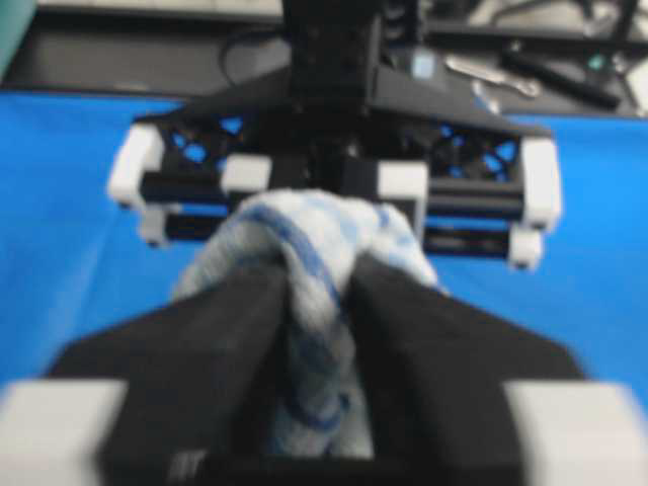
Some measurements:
**Question:** Need depth of the spot at <564, 28> from the camera.
**Answer:** 0.845 metres

**Question:** What's the depth to the spot at <103, 80>?
**Answer:** 0.701 metres

**Question:** Relative to the camera, is the spot at <573, 298> nearer than the spot at <483, 305>?
**Answer:** yes

**Question:** Depth to the spot at <152, 63>, please.
**Answer:** 0.730 metres

**Question:** i need the depth for the spot at <25, 387>
**Answer:** 0.090 metres

**Question:** How far is the spot at <35, 157> to the spot at <564, 28>?
**Answer:** 0.669 metres

